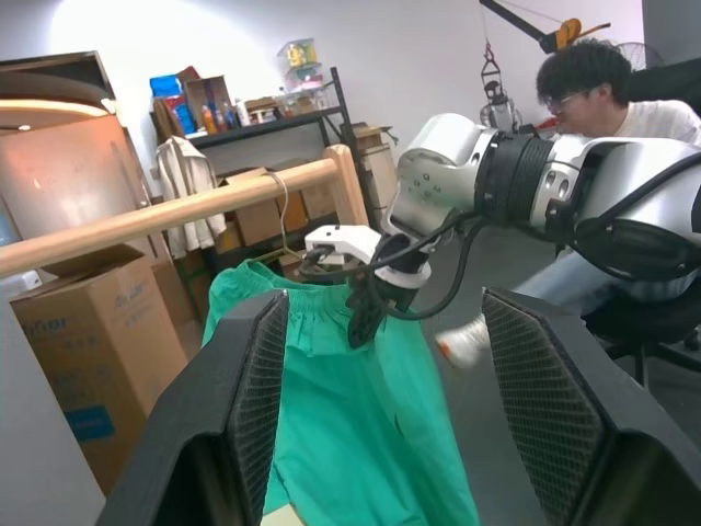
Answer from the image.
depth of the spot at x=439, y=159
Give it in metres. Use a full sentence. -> The camera sees the spot at x=439, y=159 at a depth of 0.316 m.
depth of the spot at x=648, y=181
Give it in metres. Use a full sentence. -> The camera sees the spot at x=648, y=181 at a depth of 0.249 m.
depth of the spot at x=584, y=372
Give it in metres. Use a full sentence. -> The camera sees the spot at x=584, y=372 at a depth of 0.068 m.
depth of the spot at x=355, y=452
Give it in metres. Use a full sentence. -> The camera sees the spot at x=355, y=452 at a depth of 0.436 m.
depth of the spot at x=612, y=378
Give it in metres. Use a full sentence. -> The camera sees the spot at x=612, y=378 at a depth of 0.067 m.
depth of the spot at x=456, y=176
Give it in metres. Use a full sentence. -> The camera sees the spot at x=456, y=176 at a depth of 0.315 m.
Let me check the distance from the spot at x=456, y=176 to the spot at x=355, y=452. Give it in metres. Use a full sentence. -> A string stretched from the spot at x=456, y=176 to the spot at x=355, y=452 would measure 0.290 m.
